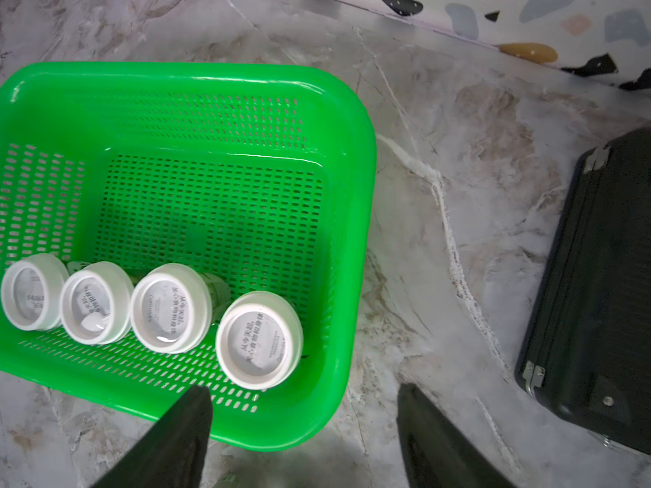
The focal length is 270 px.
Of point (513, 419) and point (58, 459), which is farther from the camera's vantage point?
point (58, 459)

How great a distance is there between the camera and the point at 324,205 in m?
0.290

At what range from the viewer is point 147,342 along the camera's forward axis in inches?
8.69

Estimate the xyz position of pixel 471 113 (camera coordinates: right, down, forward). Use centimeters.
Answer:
(14.4, -12.1, 28.4)

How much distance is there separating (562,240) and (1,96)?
53.3cm

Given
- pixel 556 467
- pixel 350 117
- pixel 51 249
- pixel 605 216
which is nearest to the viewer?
pixel 350 117

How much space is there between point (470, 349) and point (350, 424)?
138mm

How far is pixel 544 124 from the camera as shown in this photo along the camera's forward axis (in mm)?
276

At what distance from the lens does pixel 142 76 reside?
22.0cm

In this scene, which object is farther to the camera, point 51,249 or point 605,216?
point 51,249

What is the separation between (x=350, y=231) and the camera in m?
0.194

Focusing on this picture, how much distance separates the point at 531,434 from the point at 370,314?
0.558 feet

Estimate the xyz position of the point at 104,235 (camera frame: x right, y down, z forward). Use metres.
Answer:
(-0.276, -0.010, 0.319)

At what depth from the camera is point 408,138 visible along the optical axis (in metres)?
0.289

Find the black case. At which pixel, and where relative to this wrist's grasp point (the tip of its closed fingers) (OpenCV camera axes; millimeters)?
(616, 275), offset (208, -30, 112)

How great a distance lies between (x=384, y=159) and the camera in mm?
291

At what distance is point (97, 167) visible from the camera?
1.055ft

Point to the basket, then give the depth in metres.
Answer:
[172, 69], 0.217 metres

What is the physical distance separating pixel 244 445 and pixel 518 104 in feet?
1.212
